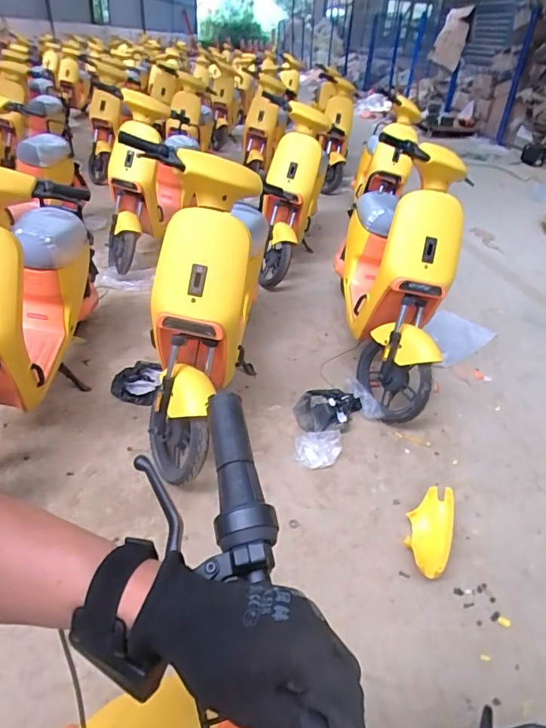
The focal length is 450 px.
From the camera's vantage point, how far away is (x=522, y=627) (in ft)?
4.372

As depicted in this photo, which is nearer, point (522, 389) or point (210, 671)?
point (210, 671)

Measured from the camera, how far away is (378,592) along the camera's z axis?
1412 mm

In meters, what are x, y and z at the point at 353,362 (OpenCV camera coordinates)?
(0.415, -0.012, 2.333)

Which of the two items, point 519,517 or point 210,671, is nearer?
point 210,671

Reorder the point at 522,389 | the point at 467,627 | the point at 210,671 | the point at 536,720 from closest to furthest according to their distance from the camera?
1. the point at 210,671
2. the point at 536,720
3. the point at 467,627
4. the point at 522,389

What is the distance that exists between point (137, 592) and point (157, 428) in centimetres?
141.1

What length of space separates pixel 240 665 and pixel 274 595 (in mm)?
43

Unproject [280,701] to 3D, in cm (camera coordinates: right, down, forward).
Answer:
(0.5, 20.4, 28.2)

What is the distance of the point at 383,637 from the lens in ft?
4.242

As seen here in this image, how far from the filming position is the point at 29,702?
46.19 inches

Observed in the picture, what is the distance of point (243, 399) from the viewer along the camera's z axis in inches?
83.71

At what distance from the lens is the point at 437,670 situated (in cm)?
120.5

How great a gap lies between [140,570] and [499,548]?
61.81 inches

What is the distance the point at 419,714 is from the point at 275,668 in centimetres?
118.1

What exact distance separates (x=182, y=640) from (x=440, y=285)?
5.656 feet

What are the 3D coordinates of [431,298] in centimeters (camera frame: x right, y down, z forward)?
(64.4, -26.6, 181.9)

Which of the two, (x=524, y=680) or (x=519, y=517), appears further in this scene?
(x=519, y=517)

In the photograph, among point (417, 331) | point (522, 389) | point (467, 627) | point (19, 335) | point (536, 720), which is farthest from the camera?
point (522, 389)

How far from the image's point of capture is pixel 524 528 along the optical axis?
62.78 inches

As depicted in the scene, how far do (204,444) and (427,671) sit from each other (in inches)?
34.66

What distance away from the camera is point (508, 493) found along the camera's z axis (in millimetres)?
1711

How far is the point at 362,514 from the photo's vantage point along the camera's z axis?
163.9 cm
